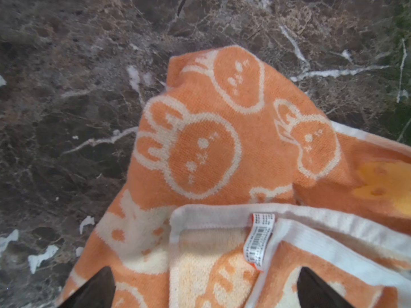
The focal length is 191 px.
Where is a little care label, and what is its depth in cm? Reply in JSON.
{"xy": [259, 240], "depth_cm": 12.3}
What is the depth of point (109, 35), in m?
0.133
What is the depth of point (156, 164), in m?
0.107
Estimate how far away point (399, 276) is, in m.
0.130
